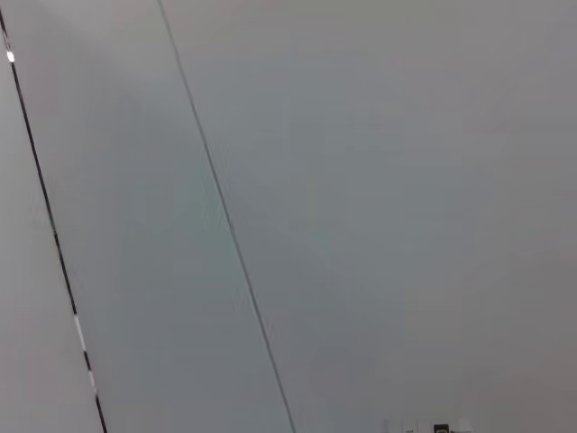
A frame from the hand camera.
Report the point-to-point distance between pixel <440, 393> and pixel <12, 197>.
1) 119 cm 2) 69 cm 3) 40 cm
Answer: 2
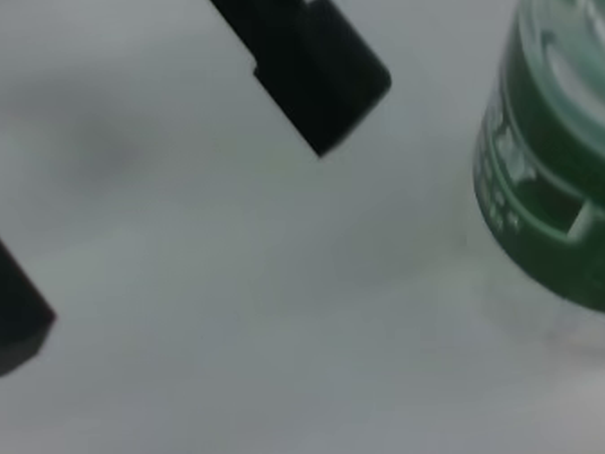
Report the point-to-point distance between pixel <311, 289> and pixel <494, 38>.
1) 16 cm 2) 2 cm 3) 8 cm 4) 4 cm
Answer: 3
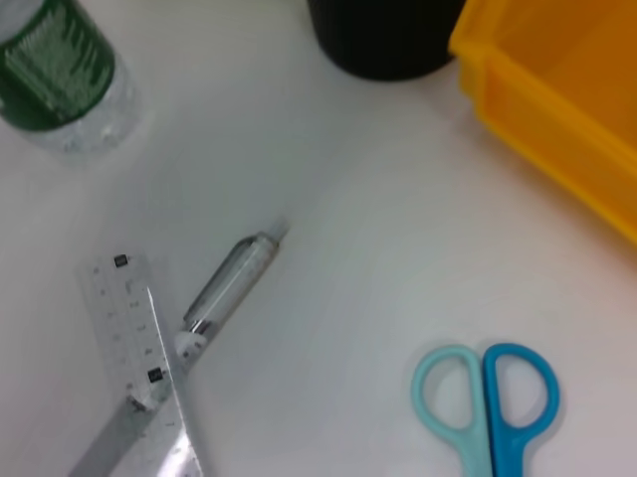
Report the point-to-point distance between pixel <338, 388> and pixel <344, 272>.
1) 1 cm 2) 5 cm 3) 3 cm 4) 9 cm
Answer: 2
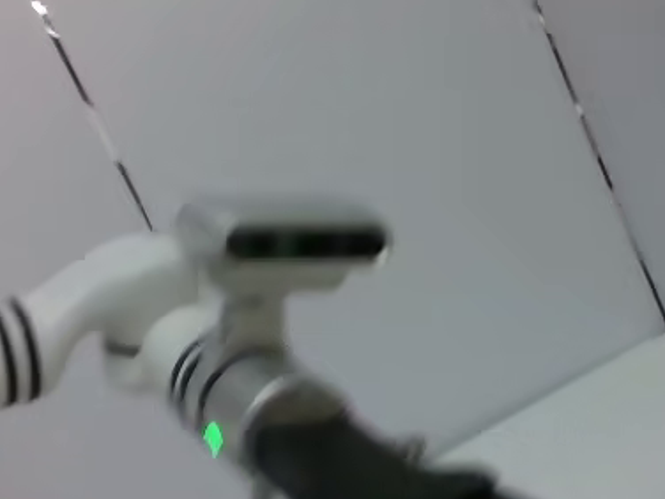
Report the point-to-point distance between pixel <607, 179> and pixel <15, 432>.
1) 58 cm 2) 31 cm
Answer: 1
